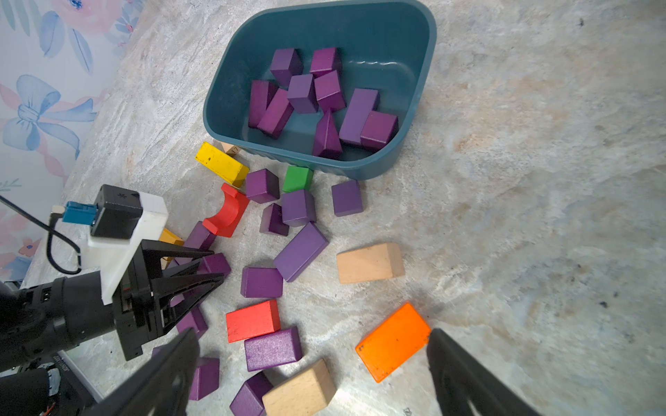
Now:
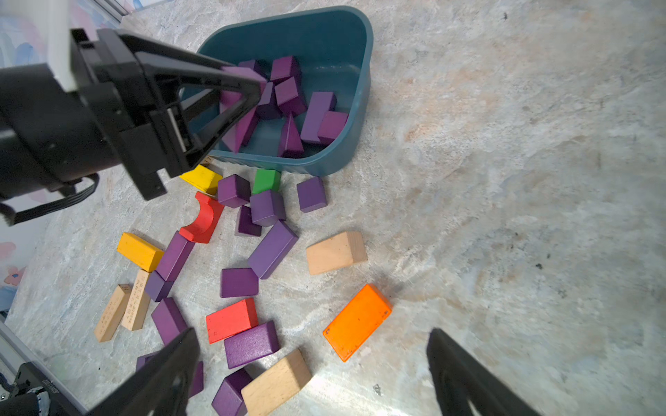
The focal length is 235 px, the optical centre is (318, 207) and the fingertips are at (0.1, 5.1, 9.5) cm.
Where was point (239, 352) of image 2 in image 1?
[260, 355]
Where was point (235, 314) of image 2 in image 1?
[257, 315]
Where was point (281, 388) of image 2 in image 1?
[306, 400]
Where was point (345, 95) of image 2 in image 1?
[390, 94]
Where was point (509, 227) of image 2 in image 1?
[570, 258]
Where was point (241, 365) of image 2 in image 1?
[261, 369]
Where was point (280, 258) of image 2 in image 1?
[308, 262]
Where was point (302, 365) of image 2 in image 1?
[328, 378]
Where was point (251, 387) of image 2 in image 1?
[273, 395]
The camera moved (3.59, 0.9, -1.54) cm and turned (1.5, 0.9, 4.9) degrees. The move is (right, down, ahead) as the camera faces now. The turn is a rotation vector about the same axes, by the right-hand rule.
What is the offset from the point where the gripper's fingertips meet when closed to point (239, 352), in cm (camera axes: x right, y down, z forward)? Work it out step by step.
In image 1: (260, 355)
Lens distortion: small
With the camera's turn undone = (260, 355) rotated by (-1.5, -0.9, -4.9) degrees = (268, 369)
Disparity in x = 268 - 239 = 29 px
Pixels from centre = 268 - 318 = -50 px
Depth = (focal length · move right - pixels from centre · move ahead) / disparity = (235 · 3.59 - (-50) · (-1.54)) / 29 = (843.65 - 77) / 29 = 766.65 / 29 = 26.4 cm
Right of the camera ≈ -8.8 cm
Down from the camera ≈ 15.2 cm
From the fingertips = (right, down, depth) - fingertips = (-8.8, 15.2, 26.4) - (0.1, 5.1, 9.5) = (-8.9, 10.1, 16.9) cm
Between the fingers? no
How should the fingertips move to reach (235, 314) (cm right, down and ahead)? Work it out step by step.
In image 1: (257, 315)
Lens distortion: small
With the camera's turn undone = (257, 315) rotated by (-1.5, -0.9, -4.9) degrees = (262, 328)
Disparity in x = 262 - 235 = 27 px
Pixels from centre = 262 - 318 = -56 px
Depth = (focal length · move right - pixels from centre · move ahead) / disparity = (235 · 3.59 - (-56) · (-1.54)) / 27 = (843.65 - 86.24) / 27 = 757.41 / 27 = 28.1 cm
Right of the camera ≈ -9.9 cm
Down from the camera ≈ 12.0 cm
From the fingertips = (right, down, depth) - fingertips = (-9.9, 12.0, 28.1) - (0.1, 5.1, 9.5) = (-10.0, 6.9, 18.6) cm
Between the fingers? no
